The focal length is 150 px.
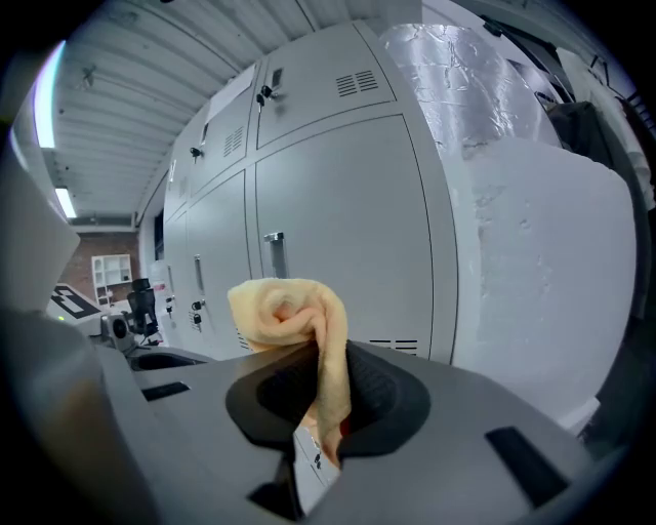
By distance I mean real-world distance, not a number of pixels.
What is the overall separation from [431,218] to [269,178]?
0.844 feet

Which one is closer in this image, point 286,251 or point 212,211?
point 286,251

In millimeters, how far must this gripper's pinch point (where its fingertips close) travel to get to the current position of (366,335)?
125

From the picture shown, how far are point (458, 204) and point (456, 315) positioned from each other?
0.441 feet

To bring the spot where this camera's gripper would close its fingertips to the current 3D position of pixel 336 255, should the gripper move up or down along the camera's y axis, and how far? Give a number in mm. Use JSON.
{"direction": "up", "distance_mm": 64}

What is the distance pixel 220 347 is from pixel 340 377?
1.457ft

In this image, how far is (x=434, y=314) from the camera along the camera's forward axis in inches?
6.74

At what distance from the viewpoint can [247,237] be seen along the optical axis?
0.873 ft

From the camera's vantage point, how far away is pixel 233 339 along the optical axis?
322 mm

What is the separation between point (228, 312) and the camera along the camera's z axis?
1.029ft

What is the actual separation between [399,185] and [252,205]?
0.796 feet

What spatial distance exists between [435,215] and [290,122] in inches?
11.20

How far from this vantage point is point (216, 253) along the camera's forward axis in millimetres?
307

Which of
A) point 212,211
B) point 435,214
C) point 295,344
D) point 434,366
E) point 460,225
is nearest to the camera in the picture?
point 434,366

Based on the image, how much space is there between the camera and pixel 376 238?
0.620 feet

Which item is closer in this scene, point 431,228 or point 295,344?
point 295,344

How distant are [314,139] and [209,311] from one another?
18.32 inches

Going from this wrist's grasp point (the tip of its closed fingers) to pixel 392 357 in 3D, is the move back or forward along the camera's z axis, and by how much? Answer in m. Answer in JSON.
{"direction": "back", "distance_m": 0.033}

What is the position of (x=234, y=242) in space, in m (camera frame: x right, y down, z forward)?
(-0.194, -0.044, 0.281)

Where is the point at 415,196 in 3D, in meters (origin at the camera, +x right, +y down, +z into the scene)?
(0.104, -0.083, 0.167)

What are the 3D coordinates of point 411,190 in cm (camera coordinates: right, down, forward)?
(9.9, -9.1, 16.8)

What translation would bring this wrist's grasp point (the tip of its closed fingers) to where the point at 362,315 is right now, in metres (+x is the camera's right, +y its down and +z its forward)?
(0.050, 0.017, 0.099)

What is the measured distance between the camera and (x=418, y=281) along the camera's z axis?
0.175m

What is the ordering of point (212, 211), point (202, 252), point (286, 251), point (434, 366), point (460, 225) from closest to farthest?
point (434, 366)
point (460, 225)
point (286, 251)
point (212, 211)
point (202, 252)

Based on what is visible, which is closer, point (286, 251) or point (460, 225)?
point (460, 225)

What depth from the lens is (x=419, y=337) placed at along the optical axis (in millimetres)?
180

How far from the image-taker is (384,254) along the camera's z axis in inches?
7.38
